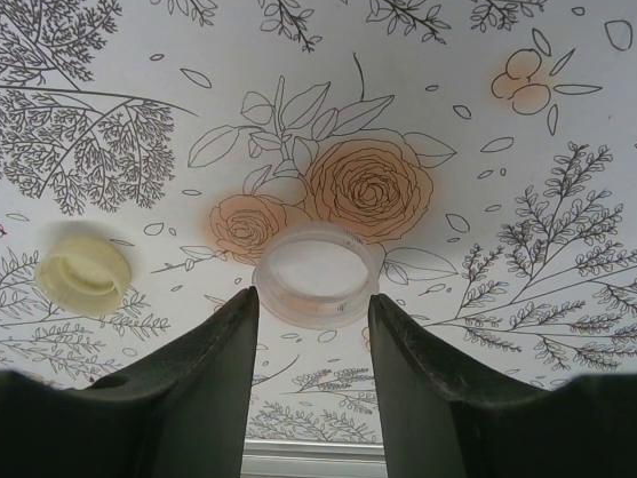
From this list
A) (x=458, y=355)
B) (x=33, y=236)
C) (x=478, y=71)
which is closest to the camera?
(x=458, y=355)

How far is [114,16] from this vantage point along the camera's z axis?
114mm

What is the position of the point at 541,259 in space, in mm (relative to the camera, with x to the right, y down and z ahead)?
(75, 7, 150)

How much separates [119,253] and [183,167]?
4.8 centimetres

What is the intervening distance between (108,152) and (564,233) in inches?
5.74

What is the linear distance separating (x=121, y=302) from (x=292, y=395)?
3.43 inches

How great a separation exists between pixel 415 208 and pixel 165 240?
8.7 cm

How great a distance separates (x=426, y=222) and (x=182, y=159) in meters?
0.079

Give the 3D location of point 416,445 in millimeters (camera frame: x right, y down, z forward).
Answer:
(17, 35, 75)

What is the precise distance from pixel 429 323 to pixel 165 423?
0.131m

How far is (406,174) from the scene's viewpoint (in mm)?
135

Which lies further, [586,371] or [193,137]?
[586,371]

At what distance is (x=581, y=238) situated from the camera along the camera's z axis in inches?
5.65

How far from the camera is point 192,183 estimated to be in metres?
0.143

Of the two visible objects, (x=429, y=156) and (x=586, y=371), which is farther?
(x=586, y=371)

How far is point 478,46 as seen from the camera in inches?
4.38

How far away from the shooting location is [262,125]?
129 mm

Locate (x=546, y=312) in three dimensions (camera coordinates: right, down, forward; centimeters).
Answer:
(8.4, 2.7, 16.4)

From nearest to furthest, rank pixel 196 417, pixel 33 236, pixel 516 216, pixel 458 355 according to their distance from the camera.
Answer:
pixel 196 417 < pixel 458 355 < pixel 516 216 < pixel 33 236

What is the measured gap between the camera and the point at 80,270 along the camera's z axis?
166mm

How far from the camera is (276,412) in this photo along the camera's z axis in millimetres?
219

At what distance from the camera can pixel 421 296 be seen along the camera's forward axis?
0.540 feet

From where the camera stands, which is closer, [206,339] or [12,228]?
[206,339]
